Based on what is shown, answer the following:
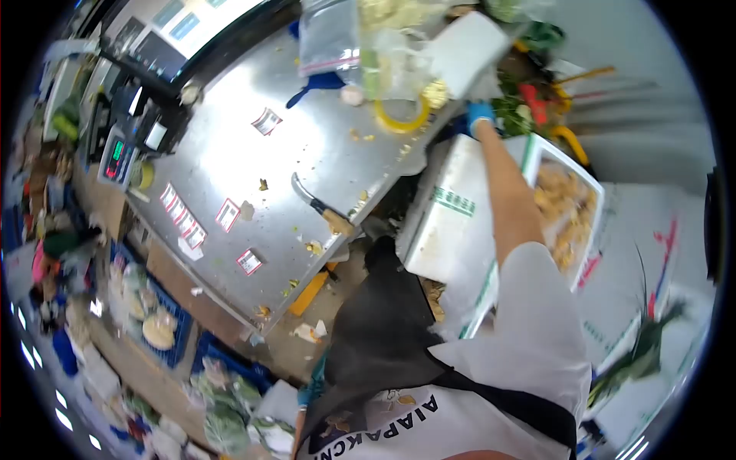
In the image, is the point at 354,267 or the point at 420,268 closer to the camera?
the point at 420,268

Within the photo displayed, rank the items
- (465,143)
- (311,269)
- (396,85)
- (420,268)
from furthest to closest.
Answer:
1. (420,268)
2. (465,143)
3. (311,269)
4. (396,85)

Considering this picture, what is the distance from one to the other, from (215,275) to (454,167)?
2.407ft

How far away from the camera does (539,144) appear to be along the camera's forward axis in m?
0.40

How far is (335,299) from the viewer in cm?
144.5

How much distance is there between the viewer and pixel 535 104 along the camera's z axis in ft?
3.50

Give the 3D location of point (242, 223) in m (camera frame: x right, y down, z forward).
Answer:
(-0.291, -0.010, 0.516)

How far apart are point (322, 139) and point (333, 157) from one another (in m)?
0.04

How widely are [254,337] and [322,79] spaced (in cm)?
168.8

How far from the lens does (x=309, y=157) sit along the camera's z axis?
0.49 meters

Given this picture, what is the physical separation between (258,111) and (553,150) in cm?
70.5

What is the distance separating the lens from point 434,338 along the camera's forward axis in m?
0.48

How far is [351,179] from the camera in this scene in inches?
19.59

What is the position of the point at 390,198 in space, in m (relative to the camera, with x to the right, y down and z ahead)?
(0.145, -0.157, 1.255)

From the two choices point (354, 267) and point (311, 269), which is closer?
point (311, 269)

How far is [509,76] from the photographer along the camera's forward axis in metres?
1.03

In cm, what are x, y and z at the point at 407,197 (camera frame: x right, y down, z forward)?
(23.8, -16.0, 124.0)

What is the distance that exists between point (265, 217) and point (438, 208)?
0.46 m

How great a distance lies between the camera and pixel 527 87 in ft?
3.38

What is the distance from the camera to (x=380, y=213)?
1291mm

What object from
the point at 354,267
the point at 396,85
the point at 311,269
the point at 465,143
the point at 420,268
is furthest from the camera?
the point at 354,267

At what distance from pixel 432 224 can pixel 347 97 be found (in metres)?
0.41

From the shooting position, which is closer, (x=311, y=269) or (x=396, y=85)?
(x=396, y=85)
